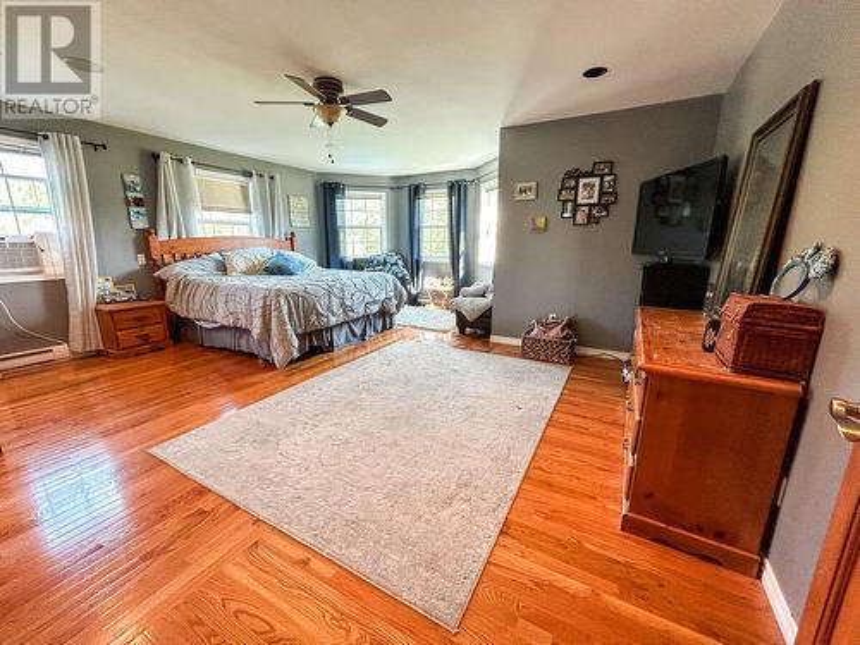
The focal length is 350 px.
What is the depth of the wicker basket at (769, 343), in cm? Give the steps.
Edges: (718, 327), (820, 343)
True size: about 33.5 cm
Apparent size = sqrt((820 - 718)^2 + (343 - 327)^2) = 103 px
Distance = focal length * true size / apparent size = 350 * 33.5 / 103 = 113.8 cm
